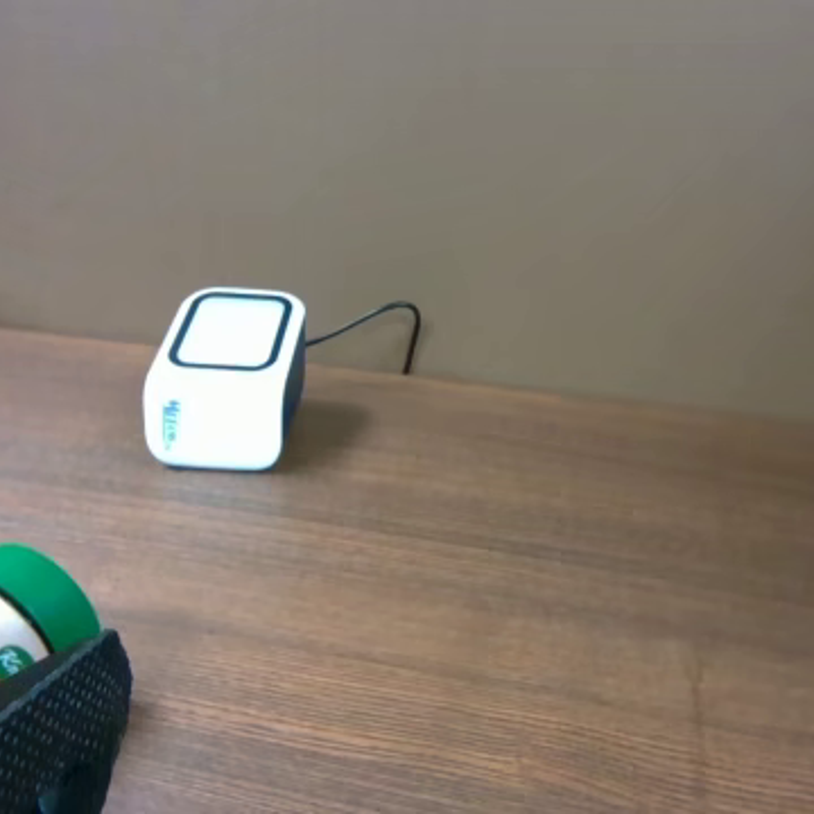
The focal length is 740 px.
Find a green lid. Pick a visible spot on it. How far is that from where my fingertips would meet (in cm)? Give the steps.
Where the fingertips would meet: at (479, 674), depth ≈ 9.5 cm
Green lid: at (14, 568), depth ≈ 28.6 cm
Ahead = object depth - fingertip depth = 28.6 - 9.5 = 19.1 cm
Right of the fingertips ≈ -18.3 cm
Down from the fingertips ≈ 3.0 cm
Total distance = √(ahead² + right² + down²) = √(19.1² + (-18.3)² + 3.0²) = 26.6 cm
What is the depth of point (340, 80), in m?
0.548
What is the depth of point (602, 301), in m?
0.597
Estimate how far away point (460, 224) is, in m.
0.585
